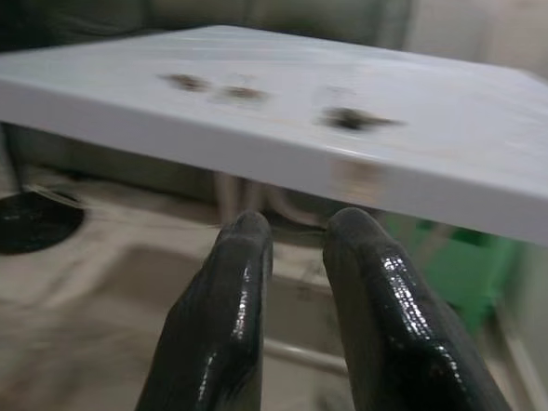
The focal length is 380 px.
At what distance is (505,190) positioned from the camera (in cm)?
27.8

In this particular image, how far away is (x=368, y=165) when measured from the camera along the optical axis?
0.295 meters

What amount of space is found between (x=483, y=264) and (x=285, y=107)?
824 mm

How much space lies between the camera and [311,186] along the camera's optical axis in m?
0.308

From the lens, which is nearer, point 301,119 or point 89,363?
point 301,119

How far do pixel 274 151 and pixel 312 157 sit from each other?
0.031 meters

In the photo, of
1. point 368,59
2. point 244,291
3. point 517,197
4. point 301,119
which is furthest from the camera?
point 368,59

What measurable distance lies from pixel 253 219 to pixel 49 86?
1.123ft

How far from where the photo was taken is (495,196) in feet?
0.919

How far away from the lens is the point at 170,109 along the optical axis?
33.7 cm

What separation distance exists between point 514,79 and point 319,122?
0.607 metres

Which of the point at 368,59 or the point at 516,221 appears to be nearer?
the point at 516,221

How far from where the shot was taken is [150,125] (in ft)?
1.062

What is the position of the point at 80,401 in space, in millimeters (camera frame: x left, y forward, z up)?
(430, 812, -436)

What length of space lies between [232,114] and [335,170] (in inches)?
4.66

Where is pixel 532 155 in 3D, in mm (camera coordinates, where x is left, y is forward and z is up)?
(-246, 351, 47)

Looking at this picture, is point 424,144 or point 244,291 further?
point 424,144

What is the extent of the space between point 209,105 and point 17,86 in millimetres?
179

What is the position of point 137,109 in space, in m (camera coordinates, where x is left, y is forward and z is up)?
(0.122, 0.326, 0.086)

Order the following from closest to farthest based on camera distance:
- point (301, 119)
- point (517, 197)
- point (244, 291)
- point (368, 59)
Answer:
point (244, 291) < point (517, 197) < point (301, 119) < point (368, 59)

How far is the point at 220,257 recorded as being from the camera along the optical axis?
70mm

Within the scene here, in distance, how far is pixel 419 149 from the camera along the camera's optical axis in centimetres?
33.0

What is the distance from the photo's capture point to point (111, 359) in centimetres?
90.0
